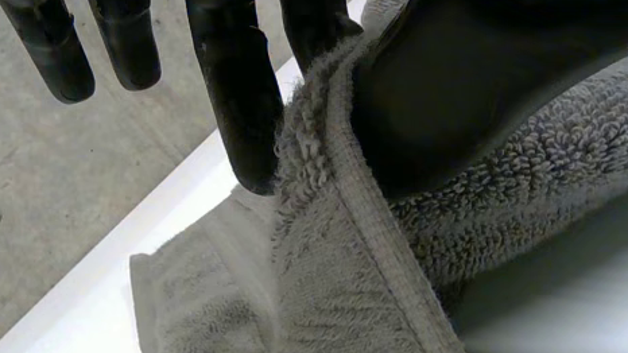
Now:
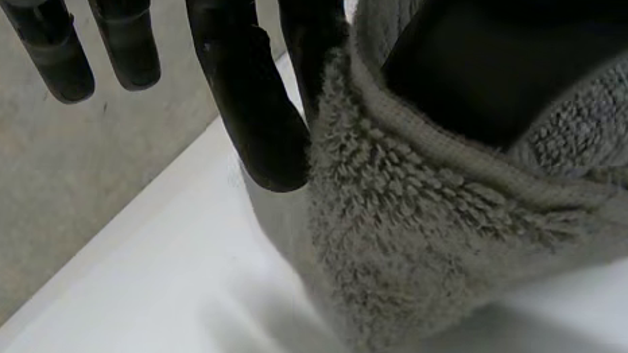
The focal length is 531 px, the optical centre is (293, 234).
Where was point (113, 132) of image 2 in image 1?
[11, 239]
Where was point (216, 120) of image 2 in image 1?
[121, 221]
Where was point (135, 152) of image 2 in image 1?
[35, 258]
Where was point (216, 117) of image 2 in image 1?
[122, 218]
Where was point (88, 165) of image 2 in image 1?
out of view
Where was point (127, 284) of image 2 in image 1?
out of view
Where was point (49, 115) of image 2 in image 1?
out of view
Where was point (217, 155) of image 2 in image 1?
[118, 261]
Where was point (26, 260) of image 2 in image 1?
out of view
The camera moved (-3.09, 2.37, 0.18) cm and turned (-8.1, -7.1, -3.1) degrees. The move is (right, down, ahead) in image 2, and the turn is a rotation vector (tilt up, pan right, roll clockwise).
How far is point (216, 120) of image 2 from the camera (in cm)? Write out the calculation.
Match in image 1: (121, 221)
Lens distortion: small
With the camera's turn undone = (121, 221) rotated by (8.1, 7.1, 3.1) degrees = (192, 139)
Parallax in x = 192 - 216 = -24 px
Pixels from centre = 192 - 293 = -101 px
Depth = (focal length * move right - pixels from centre * move ahead) / parallax = (531 * (-3.09) - (-101) * 0.18) / (-24) = (-1640.79 - (-18.18)) / (-24) = -1622.61 / (-24) = 67.6 cm
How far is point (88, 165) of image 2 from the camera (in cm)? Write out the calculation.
Match in image 1: out of view, so can't triangulate
Depth ~ 63.9 cm
